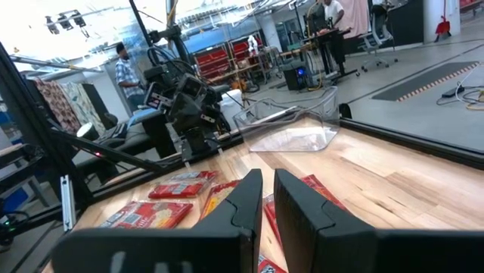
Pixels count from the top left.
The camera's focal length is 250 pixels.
If we only count the gripper's forward direction, how far is the red popcorn bag seen at [268, 202] from the fingertips? Roughly is fine. 263 millimetres.
How far is the red popcorn bag seen at [268, 202] displaced vertically from the end effector's aim, in the end effector frame? Roughly is fine. Down by 195 millimetres.
